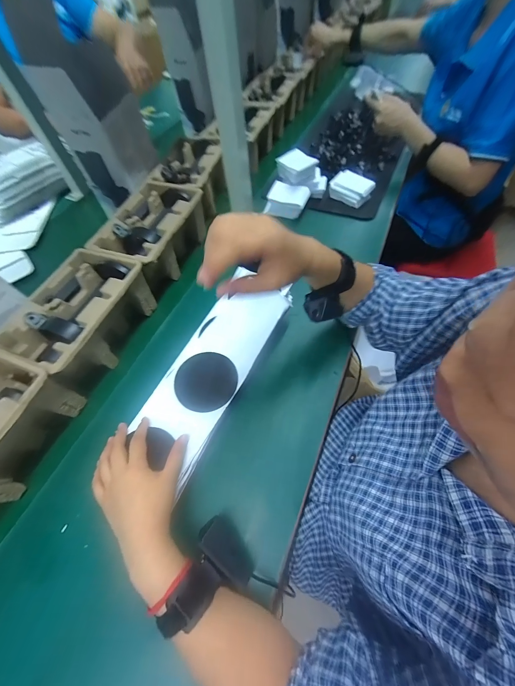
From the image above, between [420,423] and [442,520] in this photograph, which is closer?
[442,520]

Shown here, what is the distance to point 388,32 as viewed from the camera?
813mm

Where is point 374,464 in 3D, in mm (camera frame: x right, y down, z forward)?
(136, 143, 292)

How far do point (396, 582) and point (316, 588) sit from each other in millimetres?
351

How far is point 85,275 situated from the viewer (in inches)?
18.24

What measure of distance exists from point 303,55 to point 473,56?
2.306 feet

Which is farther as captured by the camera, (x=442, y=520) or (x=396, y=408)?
(x=396, y=408)

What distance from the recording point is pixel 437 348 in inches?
12.41

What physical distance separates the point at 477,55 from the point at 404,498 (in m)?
0.85

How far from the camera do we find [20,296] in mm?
431

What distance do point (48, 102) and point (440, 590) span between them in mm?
840

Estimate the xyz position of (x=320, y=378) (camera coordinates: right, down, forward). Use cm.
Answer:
(11.5, 6.7, 46.0)

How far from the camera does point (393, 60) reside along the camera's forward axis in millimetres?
892

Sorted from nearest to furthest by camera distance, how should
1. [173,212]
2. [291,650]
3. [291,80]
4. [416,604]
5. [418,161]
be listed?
[416,604]
[291,650]
[173,212]
[418,161]
[291,80]

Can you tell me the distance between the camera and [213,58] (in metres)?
0.40

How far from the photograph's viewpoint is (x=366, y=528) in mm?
246

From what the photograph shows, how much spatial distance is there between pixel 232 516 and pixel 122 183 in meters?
0.68

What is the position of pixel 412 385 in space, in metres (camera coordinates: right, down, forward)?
(0.181, 0.051, 0.295)

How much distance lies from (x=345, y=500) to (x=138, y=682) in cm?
31.6

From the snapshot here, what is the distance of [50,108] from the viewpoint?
1.564 ft

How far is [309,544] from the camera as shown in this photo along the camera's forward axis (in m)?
0.44

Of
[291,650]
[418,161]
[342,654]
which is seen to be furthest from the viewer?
[418,161]
